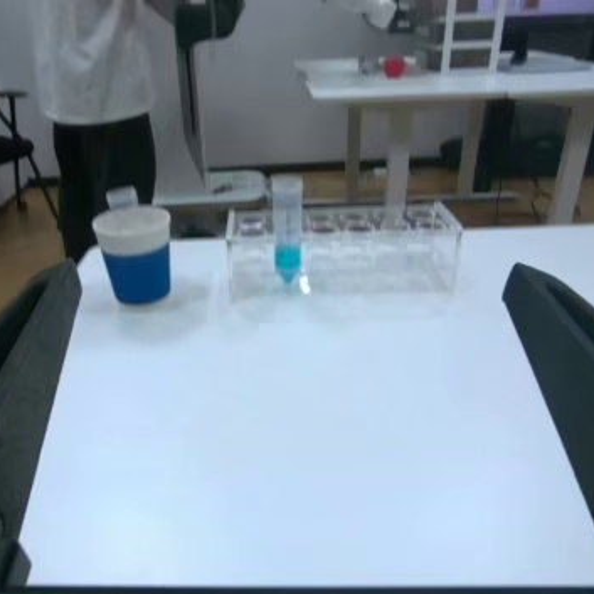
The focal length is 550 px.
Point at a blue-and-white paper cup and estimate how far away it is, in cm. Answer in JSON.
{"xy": [130, 228], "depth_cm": 56.4}
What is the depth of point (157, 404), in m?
0.434
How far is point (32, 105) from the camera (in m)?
3.330
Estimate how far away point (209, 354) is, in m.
0.493
